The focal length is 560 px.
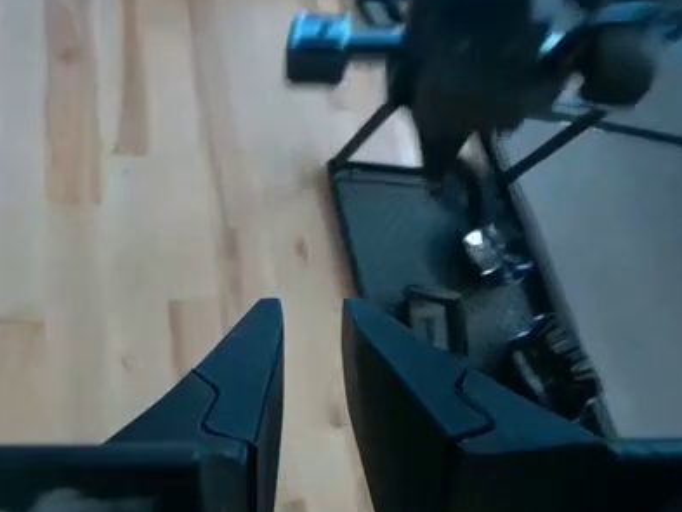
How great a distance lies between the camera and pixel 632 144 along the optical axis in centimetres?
276.4

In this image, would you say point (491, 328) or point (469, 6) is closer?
point (469, 6)

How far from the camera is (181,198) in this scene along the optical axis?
46.5cm

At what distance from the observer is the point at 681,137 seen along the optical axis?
302.4 cm

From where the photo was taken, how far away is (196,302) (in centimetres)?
43.5

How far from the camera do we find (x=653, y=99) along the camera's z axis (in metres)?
3.074

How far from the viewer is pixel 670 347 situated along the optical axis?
7.325 ft

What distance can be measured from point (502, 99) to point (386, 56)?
8.5cm

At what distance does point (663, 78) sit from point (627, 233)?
133.7 cm

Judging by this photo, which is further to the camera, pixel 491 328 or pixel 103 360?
pixel 491 328

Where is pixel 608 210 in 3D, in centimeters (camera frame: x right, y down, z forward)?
(107.1, -18.5, 242.3)

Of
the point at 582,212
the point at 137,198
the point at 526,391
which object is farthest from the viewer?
the point at 582,212

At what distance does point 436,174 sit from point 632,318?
82.33 inches

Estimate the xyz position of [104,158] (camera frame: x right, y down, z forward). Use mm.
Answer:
(-194, -80, 443)

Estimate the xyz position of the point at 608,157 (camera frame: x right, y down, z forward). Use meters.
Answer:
(1.160, -0.436, 2.612)

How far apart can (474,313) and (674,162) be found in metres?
2.770

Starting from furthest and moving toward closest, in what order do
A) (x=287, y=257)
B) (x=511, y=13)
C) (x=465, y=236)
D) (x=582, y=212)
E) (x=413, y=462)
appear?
(x=582, y=212) > (x=465, y=236) > (x=287, y=257) > (x=511, y=13) > (x=413, y=462)

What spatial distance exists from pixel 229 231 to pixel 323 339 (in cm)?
12.0

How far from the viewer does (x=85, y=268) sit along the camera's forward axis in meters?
0.400

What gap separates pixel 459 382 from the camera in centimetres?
7.5

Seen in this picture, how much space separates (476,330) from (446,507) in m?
0.519

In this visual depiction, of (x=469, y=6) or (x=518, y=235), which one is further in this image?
(x=518, y=235)

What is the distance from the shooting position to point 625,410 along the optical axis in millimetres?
1961
